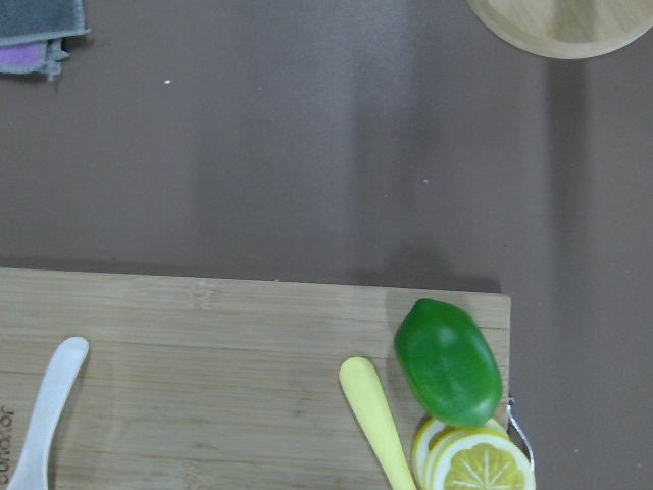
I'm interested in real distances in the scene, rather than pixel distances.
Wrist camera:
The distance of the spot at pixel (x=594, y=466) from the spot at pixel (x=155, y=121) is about 14.0 inches.
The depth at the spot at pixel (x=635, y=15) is 11.7 inches.
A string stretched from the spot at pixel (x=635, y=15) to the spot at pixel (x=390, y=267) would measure 8.8 inches.
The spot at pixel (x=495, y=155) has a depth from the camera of 12.0 inches.
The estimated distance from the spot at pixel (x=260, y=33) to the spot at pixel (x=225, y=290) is 6.7 inches.
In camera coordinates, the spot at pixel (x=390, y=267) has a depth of 11.9 inches.
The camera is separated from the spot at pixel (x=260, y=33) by 12.4 inches.
